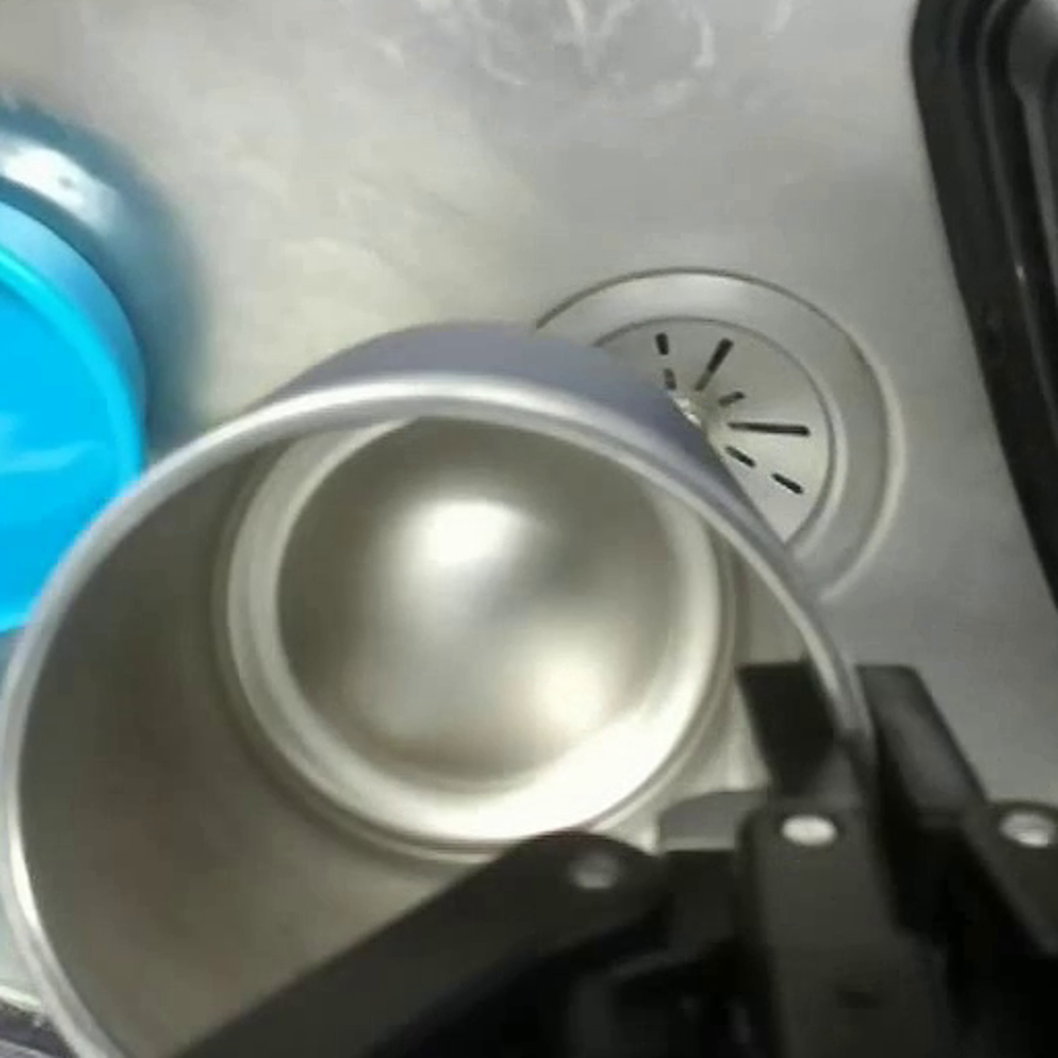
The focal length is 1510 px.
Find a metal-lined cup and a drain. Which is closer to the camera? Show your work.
Metal-lined cup: pixel (390, 638), depth ≈ 22.9 cm
Drain: pixel (757, 366), depth ≈ 39.5 cm
Depths: 22.9 < 39.5
Closer to the camera: metal-lined cup
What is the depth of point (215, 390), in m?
0.402
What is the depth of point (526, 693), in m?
0.234
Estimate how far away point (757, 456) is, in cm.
41.2
